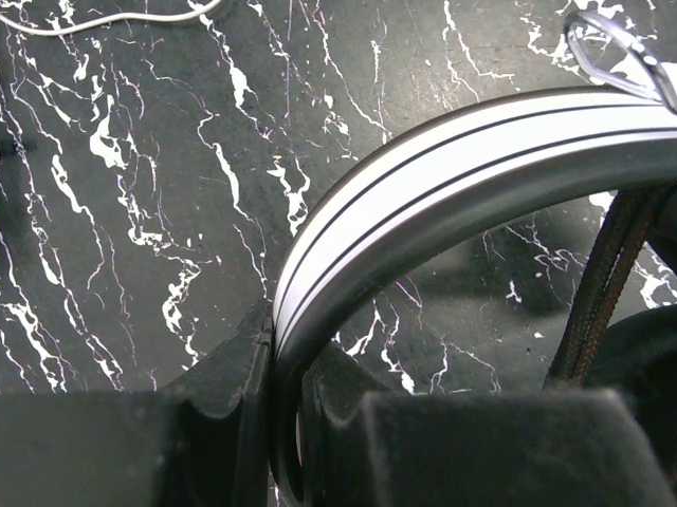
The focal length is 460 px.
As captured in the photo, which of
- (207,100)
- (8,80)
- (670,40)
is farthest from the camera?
(8,80)

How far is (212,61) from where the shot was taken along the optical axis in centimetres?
33.1

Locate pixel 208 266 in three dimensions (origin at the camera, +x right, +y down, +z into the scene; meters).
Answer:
(-0.105, 0.011, 0.362)

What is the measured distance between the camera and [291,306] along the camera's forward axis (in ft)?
0.32

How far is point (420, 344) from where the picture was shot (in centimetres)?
34.6

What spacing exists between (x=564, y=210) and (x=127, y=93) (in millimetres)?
330

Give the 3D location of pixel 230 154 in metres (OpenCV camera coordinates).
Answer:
(-0.083, -0.075, 0.342)

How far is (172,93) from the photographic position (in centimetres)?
34.0

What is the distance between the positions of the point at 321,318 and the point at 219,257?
286 mm

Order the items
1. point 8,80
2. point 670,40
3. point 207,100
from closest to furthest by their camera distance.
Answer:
point 670,40
point 207,100
point 8,80

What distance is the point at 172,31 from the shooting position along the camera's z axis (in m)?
0.33

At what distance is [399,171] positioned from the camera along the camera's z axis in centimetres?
9.7

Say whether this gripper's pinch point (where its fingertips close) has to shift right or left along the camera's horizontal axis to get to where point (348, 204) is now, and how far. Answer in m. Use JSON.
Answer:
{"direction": "right", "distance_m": 0.020}

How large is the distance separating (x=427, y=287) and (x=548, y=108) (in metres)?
0.25

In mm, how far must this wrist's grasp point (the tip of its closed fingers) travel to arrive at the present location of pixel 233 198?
219

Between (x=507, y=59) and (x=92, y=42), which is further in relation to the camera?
(x=92, y=42)

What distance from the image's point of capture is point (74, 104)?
1.164ft

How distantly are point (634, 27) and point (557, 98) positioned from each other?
0.819 feet

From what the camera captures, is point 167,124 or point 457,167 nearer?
point 457,167

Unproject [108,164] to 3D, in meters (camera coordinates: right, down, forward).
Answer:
(-0.190, -0.074, 0.360)

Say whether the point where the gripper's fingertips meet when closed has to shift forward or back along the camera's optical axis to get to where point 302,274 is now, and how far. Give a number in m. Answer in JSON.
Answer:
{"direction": "back", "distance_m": 0.048}

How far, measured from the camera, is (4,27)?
13.86 inches

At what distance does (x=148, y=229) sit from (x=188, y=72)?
12.9cm

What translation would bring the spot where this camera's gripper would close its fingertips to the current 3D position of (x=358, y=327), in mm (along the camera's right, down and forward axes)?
(32, 38, 204)

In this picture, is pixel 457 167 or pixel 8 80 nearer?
pixel 457 167

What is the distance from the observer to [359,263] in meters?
0.09

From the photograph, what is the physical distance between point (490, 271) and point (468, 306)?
0.096ft
